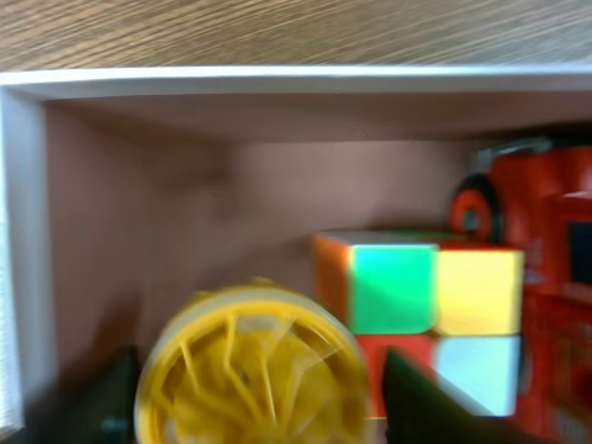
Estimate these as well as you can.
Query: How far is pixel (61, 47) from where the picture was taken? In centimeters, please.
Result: approximately 14.2 cm
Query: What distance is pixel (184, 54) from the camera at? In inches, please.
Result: approximately 5.8 in
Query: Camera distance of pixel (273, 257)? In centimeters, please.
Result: approximately 15.9 cm
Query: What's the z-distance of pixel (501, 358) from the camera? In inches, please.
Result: approximately 4.5 in
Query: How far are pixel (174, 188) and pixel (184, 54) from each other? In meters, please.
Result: approximately 0.051 m
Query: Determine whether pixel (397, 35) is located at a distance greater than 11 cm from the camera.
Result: yes
